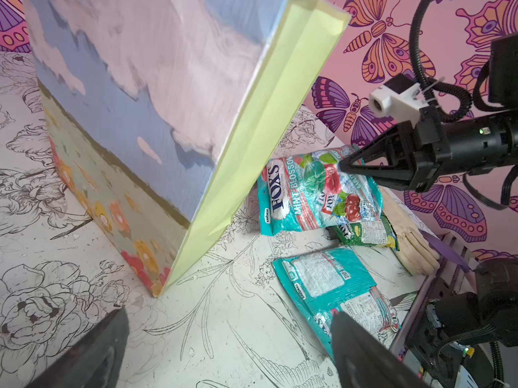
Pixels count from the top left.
**How much space is there between your fingertips and the teal candy bag near 310,196?
(A) 165 mm
(B) 423 mm
(C) 676 mm
(D) 264 mm**
D

